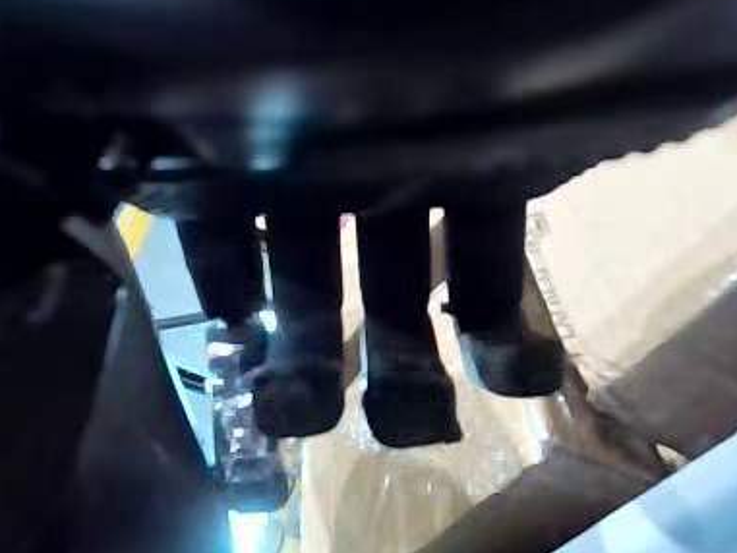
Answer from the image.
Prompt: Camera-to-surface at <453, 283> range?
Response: 117 millimetres

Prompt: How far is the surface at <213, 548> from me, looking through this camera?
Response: 92 millimetres

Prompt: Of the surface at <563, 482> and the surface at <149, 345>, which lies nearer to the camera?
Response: the surface at <149, 345>

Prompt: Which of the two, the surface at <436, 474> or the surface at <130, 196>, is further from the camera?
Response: the surface at <436, 474>

